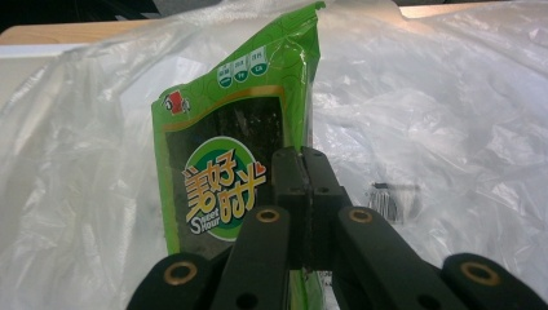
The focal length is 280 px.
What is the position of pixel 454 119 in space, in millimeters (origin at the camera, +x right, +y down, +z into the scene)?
(113, -22, 175)

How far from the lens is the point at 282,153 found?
0.336 feet

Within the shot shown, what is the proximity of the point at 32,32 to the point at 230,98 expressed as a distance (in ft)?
1.66

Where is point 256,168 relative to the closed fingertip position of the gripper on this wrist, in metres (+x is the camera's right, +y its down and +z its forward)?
(-0.016, -0.001, 0.006)

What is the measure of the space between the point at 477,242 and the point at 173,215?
17.1 centimetres

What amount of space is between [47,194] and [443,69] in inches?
9.78

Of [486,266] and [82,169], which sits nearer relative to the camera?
[486,266]

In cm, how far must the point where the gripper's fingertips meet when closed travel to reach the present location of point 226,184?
3.6

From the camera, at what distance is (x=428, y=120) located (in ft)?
0.60

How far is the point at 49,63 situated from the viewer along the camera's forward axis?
15.1cm

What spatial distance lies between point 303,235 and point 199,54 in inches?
6.90

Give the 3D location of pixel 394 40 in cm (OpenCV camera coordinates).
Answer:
(8.6, -8.1, 19.7)

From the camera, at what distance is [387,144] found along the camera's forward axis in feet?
0.64

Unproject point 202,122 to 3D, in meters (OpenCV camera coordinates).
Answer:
(-0.035, -0.016, 0.140)

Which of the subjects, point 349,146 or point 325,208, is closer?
point 325,208

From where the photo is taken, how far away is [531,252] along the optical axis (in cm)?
14.3

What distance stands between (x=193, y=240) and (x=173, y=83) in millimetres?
150

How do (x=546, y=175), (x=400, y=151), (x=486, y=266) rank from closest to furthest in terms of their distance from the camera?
(x=486, y=266)
(x=546, y=175)
(x=400, y=151)

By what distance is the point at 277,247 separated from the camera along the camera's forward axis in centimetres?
6.0

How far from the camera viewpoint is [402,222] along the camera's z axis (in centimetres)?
17.7

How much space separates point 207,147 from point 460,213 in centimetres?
15.1

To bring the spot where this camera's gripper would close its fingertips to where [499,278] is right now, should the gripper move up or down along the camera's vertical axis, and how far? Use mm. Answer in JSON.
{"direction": "down", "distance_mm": 17}

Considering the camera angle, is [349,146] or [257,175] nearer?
[257,175]

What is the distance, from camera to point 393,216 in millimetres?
180

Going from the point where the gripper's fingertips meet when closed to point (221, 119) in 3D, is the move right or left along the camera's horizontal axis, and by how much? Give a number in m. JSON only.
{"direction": "left", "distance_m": 0.033}

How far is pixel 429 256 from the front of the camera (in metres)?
0.16

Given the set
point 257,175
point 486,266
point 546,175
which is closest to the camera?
point 486,266
